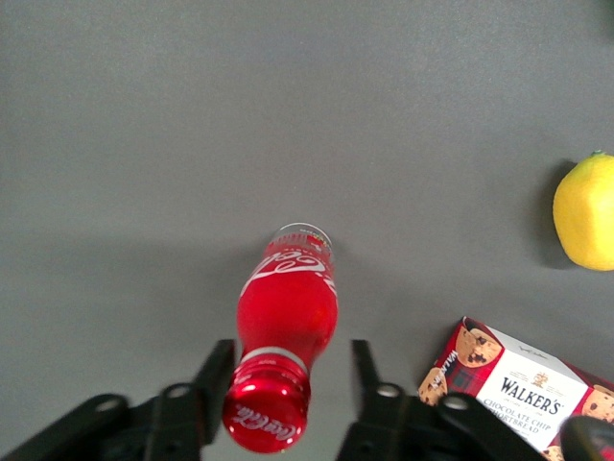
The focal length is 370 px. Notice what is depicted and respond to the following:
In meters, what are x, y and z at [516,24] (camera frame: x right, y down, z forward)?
(0.146, -0.147, 0.260)

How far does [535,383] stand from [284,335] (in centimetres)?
23.2

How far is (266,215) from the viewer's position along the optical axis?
289 mm

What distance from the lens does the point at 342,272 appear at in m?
0.299

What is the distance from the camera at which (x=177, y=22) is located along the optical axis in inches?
10.21

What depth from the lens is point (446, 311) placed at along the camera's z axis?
1.007 ft

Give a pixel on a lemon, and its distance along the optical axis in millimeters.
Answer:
(586, 212), 251 millimeters

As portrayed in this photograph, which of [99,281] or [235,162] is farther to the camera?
[99,281]

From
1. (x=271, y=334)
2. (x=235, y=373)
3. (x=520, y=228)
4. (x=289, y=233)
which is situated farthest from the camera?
(x=520, y=228)

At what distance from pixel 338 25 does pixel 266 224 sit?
153 mm

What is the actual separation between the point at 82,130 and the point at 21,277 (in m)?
0.133

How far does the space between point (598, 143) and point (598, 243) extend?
8.3 cm

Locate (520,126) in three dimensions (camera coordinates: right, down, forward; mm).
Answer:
(157, -78, 275)

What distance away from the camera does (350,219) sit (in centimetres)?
29.0

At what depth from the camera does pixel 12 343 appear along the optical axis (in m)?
0.312

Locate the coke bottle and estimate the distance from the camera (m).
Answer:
(286,318), 0.164 m

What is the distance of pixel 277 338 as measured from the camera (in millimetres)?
154

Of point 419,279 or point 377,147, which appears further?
point 419,279

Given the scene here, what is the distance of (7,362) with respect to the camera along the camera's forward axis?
316 mm
